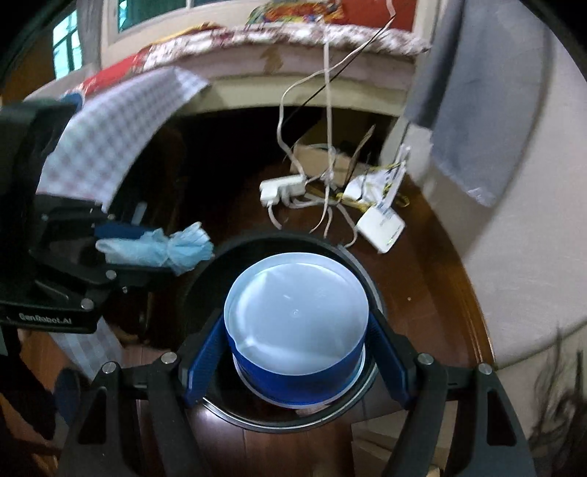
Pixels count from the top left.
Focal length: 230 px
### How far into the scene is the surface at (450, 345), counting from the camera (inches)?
16.8

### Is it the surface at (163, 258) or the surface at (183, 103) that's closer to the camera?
surface at (163, 258)

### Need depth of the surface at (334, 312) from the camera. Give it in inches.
3.9

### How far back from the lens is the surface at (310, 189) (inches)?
27.7

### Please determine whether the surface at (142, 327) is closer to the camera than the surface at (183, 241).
no

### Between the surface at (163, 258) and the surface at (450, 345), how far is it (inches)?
23.6

